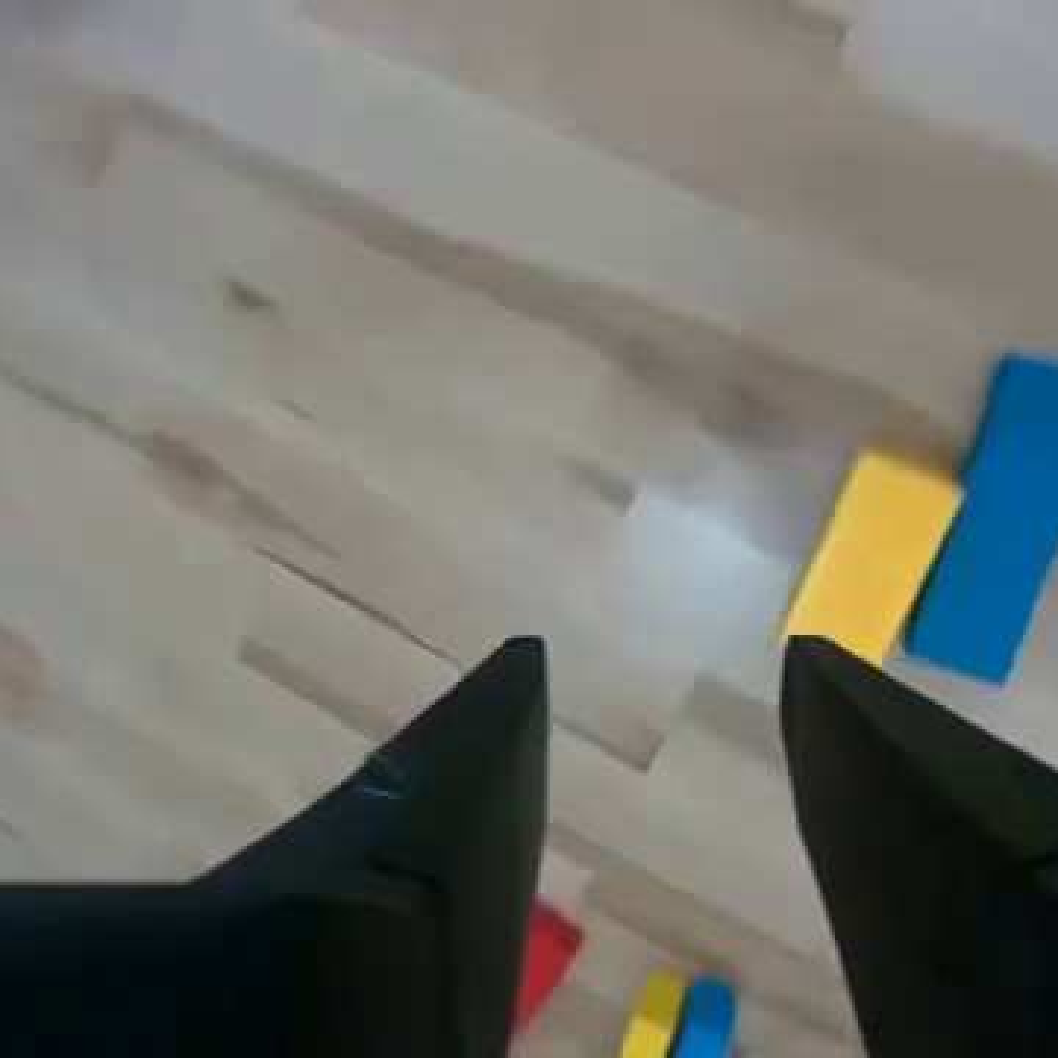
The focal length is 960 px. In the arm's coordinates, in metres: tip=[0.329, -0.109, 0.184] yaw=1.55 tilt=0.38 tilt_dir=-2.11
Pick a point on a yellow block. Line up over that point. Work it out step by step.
Yellow block: pixel (897, 504)
Going straight down, the gripper lands at: (834, 488)
Offset right in the picture ≈ 0.017 m
Offset up in the picture ≈ -0.003 m
Picture right, in the arm's axes = (cos(yaw), sin(yaw)) = (cos(1.55), sin(1.55)) = (0.021, 1.000)
Picture up, in the arm's axes = (-sin(yaw), cos(yaw)) = (-1.000, 0.021)
Move = offset right × picture right + offset up × picture up = 0.017 × (0.021, 1.000) + (-0.003) × (-1.000, 0.021) = (0.003, 0.017) m
New position = tip + move = (0.329, -0.109) + (0.003, 0.017) = (0.332, -0.092) m
Distance to move = √(0.003² + 0.017²) = 0.017 m
Lined up to begin with (within 0.02 m)? 0.017 < 0.02, so yes
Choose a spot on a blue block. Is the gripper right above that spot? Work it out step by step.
Blue block: pixel (1047, 409)
Going straight down, the gripper lands at: (834, 488)
Offset right in the picture ≈ 0.055 m
Offset up in the picture ≈ 0.022 m
Picture right, in the arm's axes = (cos(yaw), sin(yaw)) = (cos(1.55), sin(1.55)) = (0.021, 1.000)
Picture up, in the arm's axes = (-sin(yaw), cos(yaw)) = (-1.000, 0.021)
Move = offset right × picture right + offset up × picture up = 0.055 × (0.021, 1.000) + 0.022 × (-1.000, 0.021) = (-0.021, 0.055) m
New position = tip + move = (0.329, -0.109) + (-0.021, 0.055) = (0.308, -0.054) m
Distance to move = √((-0.021)² + 0.055²) = 0.059 m
Lined up (within 0.02 m)? 0.059 ≥ 0.02, so no
